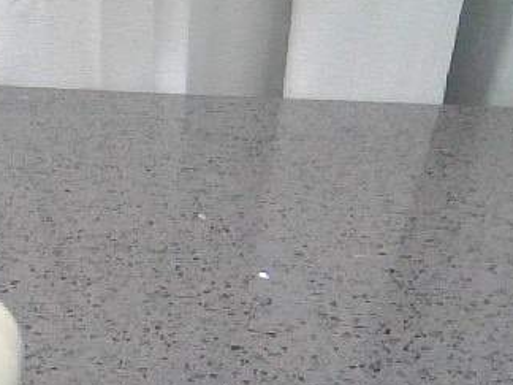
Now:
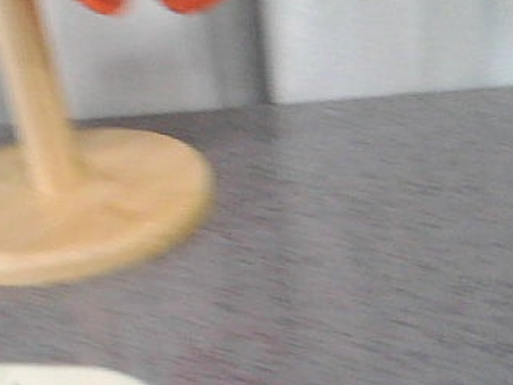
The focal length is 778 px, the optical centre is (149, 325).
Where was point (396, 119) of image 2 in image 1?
[74, 109]
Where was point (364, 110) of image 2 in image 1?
[51, 99]
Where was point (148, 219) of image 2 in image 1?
out of view
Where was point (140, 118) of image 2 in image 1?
out of view
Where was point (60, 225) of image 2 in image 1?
out of view
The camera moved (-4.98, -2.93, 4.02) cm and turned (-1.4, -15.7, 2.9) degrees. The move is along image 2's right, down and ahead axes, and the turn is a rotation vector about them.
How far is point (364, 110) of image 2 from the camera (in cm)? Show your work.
Same point in image 1: (51, 99)
Lens distortion: small
Corrected for the turn = (51, 99) rotated by (1.4, 15.7, -2.9) degrees = (254, 78)
Parallax in x = 254 − 364 = -110 px
Pixels from centre = 254 − 149 = 105 px
Depth = (focal length × move right − pixels from centre × move ahead) / parallax = (778 × (-4.98) − 105 × 4.02) / (-110) = (-3874.44 − 422.1) / (-110) = -4296.54 / (-110) = 39.1 cm
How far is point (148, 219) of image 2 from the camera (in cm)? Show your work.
Same point in image 1: out of view, so can't triangulate
Depth ≈ 31.3 cm
